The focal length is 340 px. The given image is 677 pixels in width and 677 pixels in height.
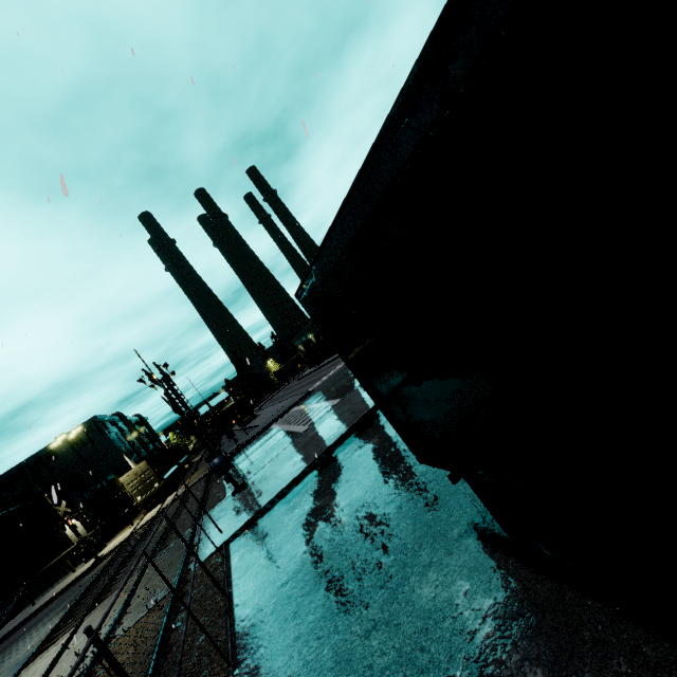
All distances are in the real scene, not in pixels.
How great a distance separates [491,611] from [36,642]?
22.2 m

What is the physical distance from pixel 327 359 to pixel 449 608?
205ft

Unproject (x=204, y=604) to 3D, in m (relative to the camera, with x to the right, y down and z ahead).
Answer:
(-2.73, 5.44, 6.92)

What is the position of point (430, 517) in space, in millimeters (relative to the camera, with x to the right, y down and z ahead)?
(1466, 2872, 5422)

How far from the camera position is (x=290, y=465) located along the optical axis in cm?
1212

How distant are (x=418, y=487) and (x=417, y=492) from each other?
0.48 feet

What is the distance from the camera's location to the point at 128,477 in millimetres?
31625

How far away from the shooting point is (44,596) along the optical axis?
26797mm

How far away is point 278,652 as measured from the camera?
177 inches

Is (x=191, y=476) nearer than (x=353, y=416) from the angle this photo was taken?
No

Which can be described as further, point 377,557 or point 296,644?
point 377,557

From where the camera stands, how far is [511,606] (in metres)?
3.41

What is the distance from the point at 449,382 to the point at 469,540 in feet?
9.58

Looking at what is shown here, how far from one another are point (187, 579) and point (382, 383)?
852 centimetres

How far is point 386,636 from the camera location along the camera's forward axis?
4012 millimetres

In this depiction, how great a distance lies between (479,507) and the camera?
16.1 feet

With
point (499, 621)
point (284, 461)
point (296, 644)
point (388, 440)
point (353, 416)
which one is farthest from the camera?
point (284, 461)

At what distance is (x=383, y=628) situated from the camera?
4141 millimetres

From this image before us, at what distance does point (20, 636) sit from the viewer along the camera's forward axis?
19531mm

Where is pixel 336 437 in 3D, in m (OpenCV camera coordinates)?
(-0.05, 3.33, 11.40)

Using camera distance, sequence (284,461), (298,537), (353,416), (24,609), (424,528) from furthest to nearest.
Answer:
(24,609)
(284,461)
(353,416)
(298,537)
(424,528)

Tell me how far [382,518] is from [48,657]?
13.2 metres

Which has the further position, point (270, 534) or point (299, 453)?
point (299, 453)
